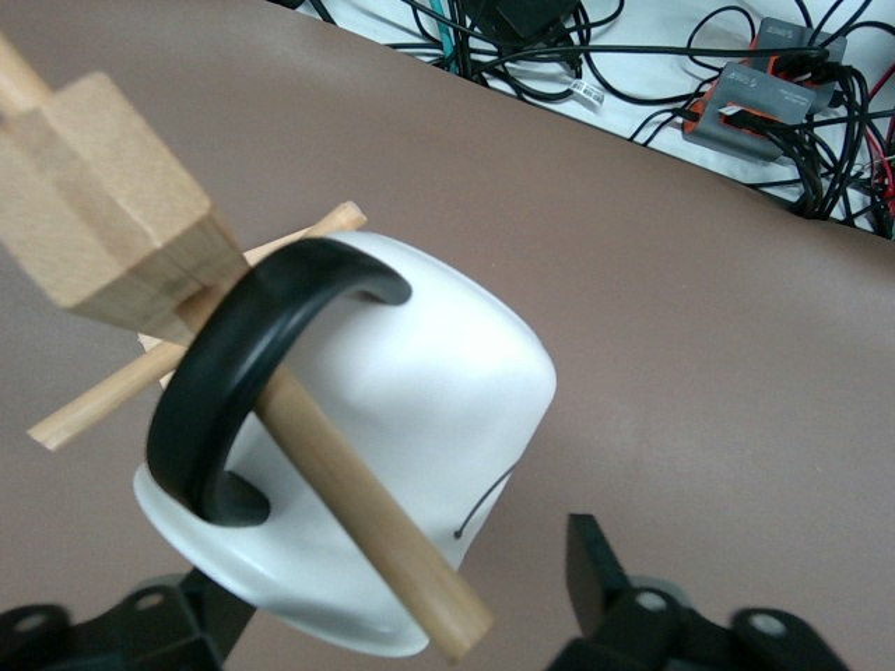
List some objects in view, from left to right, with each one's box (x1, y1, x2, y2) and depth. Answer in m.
1. white mug: [134, 232, 555, 657]; 0.135 m
2. gray electronic box: [682, 63, 815, 162]; 0.474 m
3. gray electronic box: [745, 18, 847, 115]; 0.493 m

